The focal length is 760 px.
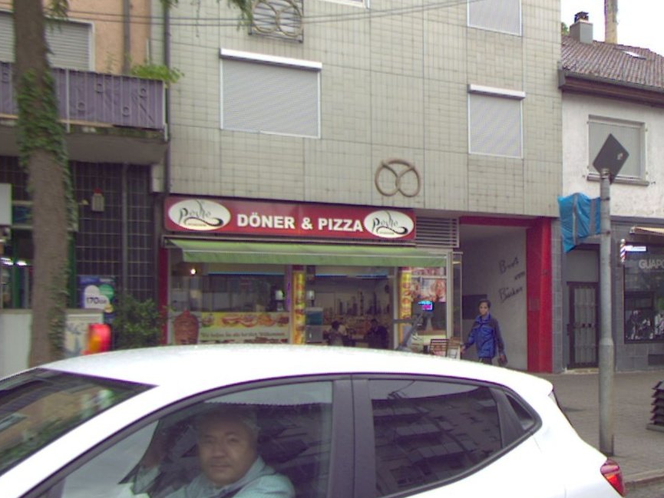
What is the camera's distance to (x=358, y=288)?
21.4m

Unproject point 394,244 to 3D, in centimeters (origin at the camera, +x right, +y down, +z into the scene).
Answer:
(136, -9, 1627)

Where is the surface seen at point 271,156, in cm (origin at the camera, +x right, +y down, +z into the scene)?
(-119, -173, 1542)

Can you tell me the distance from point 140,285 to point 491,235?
9.94 m

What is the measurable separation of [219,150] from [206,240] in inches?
68.8

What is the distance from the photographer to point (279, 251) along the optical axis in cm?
1381

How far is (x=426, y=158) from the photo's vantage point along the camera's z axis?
16.7 meters

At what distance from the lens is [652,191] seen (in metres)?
19.3

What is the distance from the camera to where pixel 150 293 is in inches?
572

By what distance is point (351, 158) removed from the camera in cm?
1603

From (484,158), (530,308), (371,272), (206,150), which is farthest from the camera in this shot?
(371,272)

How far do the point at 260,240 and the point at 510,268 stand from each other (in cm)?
753

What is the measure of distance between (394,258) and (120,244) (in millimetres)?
5108

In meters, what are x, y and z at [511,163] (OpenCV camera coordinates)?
(4.13, -1.89, 17.47)

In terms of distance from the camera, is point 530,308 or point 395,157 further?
point 530,308

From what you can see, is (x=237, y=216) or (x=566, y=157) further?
(x=566, y=157)

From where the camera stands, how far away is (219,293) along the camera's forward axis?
788 inches

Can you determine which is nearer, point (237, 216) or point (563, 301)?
point (237, 216)

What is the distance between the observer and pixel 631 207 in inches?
748

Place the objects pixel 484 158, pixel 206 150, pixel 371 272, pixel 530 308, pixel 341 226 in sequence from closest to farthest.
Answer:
pixel 206 150, pixel 341 226, pixel 484 158, pixel 530 308, pixel 371 272

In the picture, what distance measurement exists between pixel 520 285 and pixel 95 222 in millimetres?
10458

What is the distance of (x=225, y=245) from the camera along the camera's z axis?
14.5 metres

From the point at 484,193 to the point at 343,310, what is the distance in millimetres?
5869
